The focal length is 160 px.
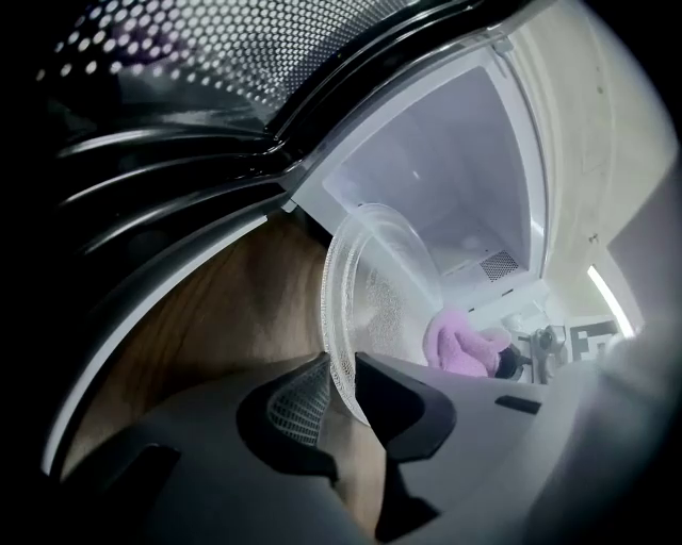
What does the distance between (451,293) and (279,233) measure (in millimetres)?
299

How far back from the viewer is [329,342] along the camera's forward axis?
0.357 feet

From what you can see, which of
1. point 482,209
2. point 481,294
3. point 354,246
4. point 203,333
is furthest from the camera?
point 482,209

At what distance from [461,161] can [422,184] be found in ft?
0.36

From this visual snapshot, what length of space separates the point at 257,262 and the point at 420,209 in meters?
0.42

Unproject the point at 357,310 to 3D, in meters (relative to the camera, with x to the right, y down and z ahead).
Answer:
(0.014, 0.030, 0.133)

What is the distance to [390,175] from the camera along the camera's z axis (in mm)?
340

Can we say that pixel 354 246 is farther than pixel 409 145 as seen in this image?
No

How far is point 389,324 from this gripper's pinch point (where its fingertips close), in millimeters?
59

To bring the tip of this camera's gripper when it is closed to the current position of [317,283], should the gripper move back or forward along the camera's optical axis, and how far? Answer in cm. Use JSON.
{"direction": "forward", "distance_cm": 3.1}

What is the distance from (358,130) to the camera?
9.3cm

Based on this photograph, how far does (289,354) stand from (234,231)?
0.08 m

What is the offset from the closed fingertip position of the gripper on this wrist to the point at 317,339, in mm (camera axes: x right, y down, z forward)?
(-25, -6, 4)

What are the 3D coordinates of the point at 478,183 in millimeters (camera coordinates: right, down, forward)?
(278, -184, 239)

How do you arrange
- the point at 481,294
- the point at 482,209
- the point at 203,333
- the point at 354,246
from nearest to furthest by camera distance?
1. the point at 203,333
2. the point at 354,246
3. the point at 481,294
4. the point at 482,209

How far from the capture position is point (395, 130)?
0.873 ft

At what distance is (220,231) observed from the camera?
6.6cm

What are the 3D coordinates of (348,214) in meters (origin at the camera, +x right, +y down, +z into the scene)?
(0.008, -0.055, 0.141)

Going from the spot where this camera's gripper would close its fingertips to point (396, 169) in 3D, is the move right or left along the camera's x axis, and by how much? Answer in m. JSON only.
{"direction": "right", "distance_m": 0.125}

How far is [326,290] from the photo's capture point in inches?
4.61

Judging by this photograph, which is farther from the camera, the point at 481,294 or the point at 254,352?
the point at 481,294

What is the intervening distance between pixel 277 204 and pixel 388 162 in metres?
0.33

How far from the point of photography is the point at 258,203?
0.259 ft

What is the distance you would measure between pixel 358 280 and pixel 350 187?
0.21m

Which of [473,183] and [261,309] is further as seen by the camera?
[473,183]

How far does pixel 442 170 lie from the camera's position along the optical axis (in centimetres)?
29.9

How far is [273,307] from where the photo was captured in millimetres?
99
